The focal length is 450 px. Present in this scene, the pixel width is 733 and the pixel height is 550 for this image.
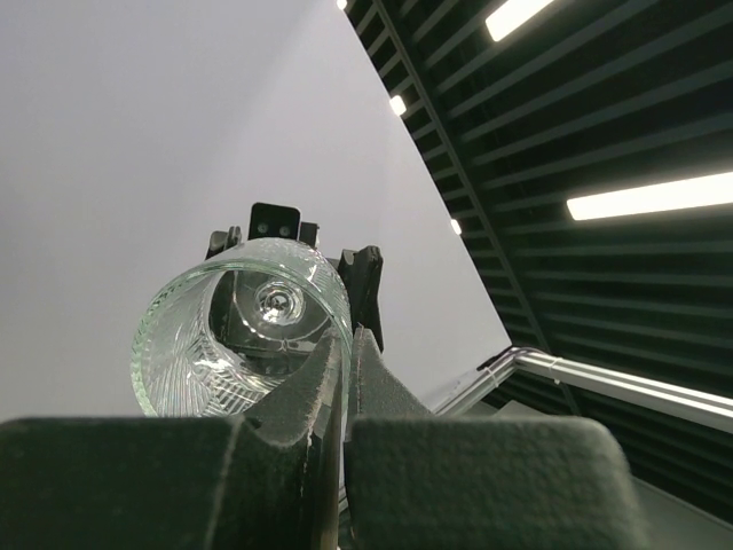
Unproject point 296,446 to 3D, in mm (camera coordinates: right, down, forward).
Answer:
(-9, 20, 55)

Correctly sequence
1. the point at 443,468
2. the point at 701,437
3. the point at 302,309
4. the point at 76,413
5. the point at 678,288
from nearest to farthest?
the point at 443,468 → the point at 302,309 → the point at 76,413 → the point at 678,288 → the point at 701,437

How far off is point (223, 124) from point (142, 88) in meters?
0.138

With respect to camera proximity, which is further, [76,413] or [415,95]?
[415,95]

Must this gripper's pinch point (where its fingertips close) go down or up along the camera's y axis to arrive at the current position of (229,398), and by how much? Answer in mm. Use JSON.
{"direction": "down", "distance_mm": 26}

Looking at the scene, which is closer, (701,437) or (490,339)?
(490,339)

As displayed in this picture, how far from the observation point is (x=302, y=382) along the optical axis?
0.097m

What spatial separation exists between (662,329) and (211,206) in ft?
6.867

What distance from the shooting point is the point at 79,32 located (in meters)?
0.708

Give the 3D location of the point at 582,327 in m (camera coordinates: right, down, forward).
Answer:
(1.194, 0.262, 2.515)

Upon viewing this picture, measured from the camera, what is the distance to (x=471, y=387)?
2.956 ft

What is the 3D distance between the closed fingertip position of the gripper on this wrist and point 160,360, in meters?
0.068

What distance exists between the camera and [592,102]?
176.7cm

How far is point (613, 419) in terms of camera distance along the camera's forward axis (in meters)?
2.835

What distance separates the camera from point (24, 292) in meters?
0.697

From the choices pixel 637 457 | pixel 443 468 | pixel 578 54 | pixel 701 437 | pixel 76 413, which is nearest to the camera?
pixel 443 468

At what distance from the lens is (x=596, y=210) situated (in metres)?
1.931

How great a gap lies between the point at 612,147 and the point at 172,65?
1632 mm

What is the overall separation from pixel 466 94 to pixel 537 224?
0.771 meters

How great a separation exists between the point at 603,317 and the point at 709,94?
3.997 ft

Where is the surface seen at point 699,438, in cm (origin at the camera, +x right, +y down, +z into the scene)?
(176.5, 84.6, 238.0)

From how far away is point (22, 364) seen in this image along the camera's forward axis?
69.7 centimetres

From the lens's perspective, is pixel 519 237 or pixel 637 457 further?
pixel 637 457

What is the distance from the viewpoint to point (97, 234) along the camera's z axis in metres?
0.725

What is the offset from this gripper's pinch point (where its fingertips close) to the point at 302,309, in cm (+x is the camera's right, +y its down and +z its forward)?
(-2.3, -0.6, 4.7)

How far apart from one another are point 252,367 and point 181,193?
0.662m

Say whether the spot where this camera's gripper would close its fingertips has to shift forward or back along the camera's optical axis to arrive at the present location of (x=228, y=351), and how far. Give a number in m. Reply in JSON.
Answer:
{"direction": "forward", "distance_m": 0.035}
